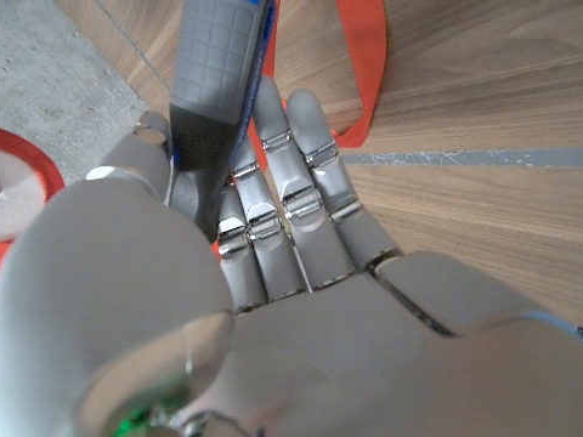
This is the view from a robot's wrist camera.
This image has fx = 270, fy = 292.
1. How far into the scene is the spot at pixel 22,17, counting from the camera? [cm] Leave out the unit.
53.5
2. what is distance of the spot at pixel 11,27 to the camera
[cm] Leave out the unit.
52.5
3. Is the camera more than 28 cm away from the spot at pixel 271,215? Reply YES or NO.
NO.
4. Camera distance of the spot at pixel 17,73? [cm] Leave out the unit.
54.0
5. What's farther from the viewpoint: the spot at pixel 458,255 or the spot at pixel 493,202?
spot at pixel 458,255
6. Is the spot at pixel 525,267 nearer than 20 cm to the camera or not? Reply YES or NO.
NO.
